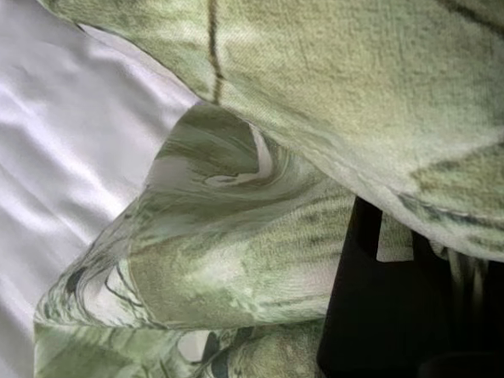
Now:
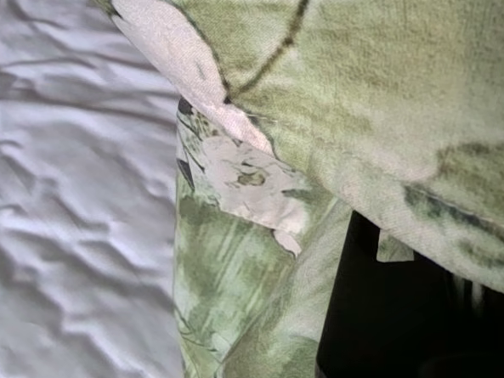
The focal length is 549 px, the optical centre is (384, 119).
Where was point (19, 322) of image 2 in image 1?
[36, 43]
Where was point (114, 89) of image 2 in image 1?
out of view
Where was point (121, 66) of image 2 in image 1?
out of view
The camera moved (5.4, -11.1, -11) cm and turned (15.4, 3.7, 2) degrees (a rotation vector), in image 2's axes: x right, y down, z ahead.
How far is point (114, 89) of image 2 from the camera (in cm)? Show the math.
In image 1: out of view, so can't triangulate
Depth ≈ 58.2 cm
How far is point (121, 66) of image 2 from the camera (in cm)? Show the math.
In image 1: out of view, so can't triangulate
Depth ≈ 60.2 cm
